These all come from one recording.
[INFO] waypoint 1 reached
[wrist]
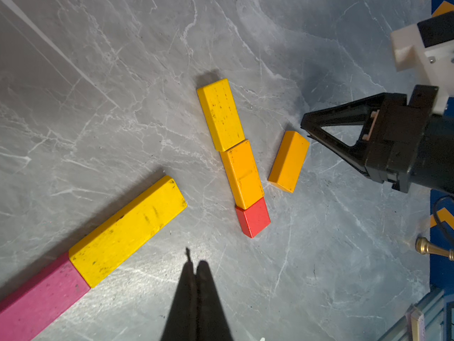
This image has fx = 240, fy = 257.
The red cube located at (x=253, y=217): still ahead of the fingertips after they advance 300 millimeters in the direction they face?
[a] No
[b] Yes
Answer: [a]
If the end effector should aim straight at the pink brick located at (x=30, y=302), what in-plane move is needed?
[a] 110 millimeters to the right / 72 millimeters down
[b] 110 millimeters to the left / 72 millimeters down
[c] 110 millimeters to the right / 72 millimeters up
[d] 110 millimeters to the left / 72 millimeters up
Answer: [b]
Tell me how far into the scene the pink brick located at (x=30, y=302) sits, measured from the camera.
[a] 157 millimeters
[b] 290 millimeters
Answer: [a]
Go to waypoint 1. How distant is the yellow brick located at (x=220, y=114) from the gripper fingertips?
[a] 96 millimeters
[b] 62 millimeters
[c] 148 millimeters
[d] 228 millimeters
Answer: [c]
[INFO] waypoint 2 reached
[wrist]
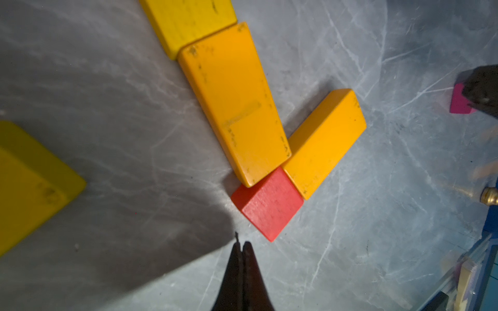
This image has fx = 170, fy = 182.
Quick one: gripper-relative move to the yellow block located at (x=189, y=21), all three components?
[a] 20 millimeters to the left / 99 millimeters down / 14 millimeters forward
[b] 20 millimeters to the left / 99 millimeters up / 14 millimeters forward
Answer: [b]
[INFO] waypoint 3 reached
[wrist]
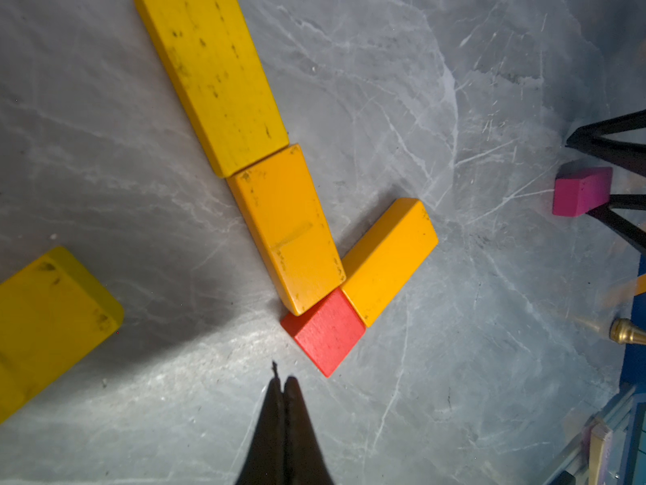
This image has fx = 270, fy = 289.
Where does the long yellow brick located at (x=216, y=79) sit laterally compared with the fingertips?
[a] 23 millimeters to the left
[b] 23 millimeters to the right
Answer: [a]
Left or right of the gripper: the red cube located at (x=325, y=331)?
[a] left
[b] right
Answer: [b]
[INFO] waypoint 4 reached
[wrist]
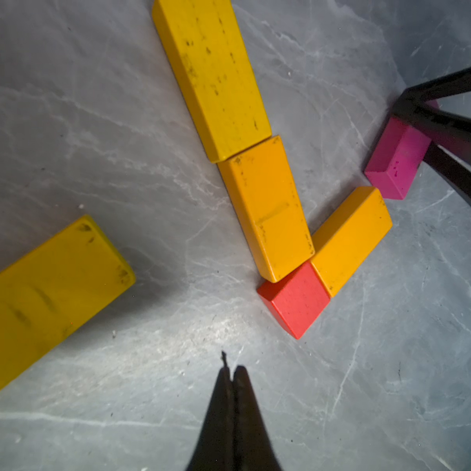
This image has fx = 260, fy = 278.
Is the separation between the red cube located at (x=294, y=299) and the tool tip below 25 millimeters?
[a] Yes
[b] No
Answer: [b]
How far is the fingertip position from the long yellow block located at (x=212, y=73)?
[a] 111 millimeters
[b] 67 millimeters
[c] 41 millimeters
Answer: [a]
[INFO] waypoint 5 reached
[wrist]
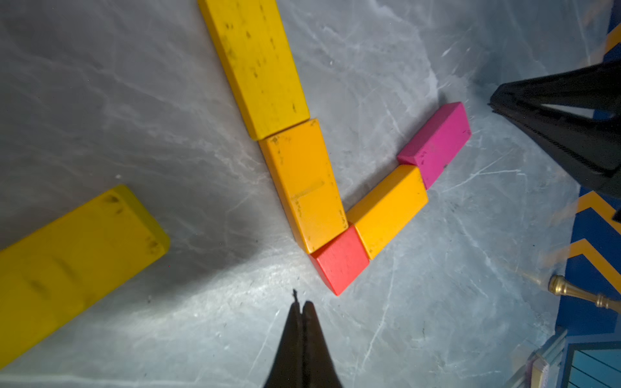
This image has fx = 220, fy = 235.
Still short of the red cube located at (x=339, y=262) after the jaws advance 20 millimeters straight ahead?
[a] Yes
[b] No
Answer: [a]
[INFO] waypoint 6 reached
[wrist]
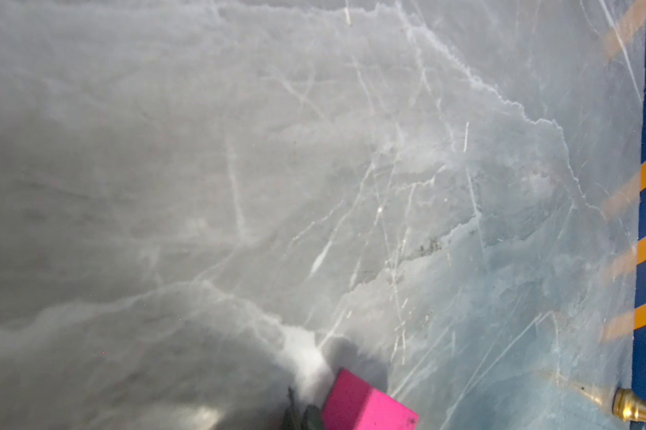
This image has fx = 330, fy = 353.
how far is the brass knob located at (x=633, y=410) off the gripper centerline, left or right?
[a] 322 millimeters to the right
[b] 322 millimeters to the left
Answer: [a]
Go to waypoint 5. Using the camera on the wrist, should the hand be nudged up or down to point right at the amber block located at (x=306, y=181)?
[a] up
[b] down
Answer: [a]
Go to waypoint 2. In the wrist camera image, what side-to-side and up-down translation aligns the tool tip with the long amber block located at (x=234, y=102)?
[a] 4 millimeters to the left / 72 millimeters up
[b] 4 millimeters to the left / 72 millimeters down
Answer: [a]
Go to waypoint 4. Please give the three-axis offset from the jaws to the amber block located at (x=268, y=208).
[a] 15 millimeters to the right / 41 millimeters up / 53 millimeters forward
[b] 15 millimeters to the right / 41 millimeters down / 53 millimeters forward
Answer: [a]
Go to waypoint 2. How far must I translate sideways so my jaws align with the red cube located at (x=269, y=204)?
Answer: 14 millimeters to the right
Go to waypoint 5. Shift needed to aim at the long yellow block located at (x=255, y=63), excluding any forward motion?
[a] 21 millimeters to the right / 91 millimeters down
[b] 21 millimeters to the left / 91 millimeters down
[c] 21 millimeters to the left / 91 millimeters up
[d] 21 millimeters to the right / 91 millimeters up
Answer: [c]
